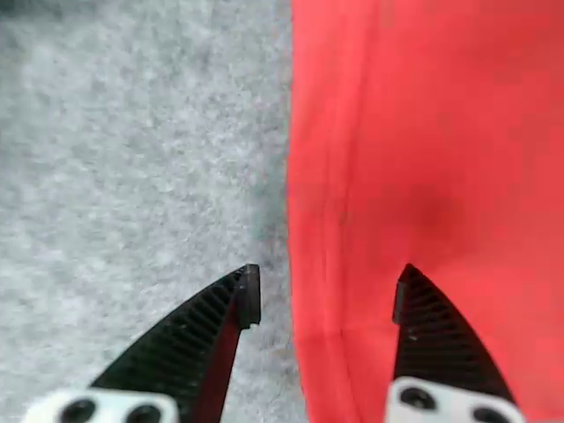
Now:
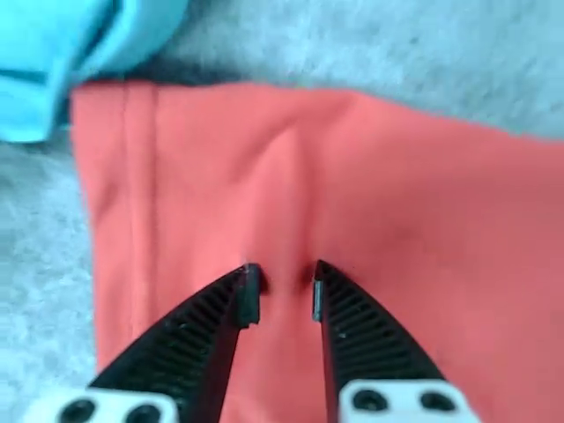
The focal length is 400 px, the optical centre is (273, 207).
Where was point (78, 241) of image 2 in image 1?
[66, 123]
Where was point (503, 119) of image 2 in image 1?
out of view
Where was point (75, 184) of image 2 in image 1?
[50, 49]
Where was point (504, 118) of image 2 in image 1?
out of view
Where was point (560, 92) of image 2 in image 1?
out of view
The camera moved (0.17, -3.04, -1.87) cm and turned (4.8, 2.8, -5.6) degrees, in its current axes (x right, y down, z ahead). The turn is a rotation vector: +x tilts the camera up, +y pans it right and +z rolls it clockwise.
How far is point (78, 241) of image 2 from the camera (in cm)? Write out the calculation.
Same point in image 1: (66, 123)
Lens distortion: small
Corrected for the turn = (66, 123) rotated by (-4.8, -2.8, 5.6) degrees = (52, 135)
Disparity in y = 135 - 241 = -106 px
Pixels from centre = 135 - 207 = -72 px
Depth = (focal length * move down - pixels from centre * move ahead) / disparity = (400 * (-3.04) - (-72) * (-1.87)) / (-106) = (-1216 - 134.64) / (-106) = -1350.64 / (-106) = 12.7 cm
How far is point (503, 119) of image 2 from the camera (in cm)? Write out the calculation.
Same point in image 1: out of view, so can't triangulate
Depth by eye ~ 11.4 cm
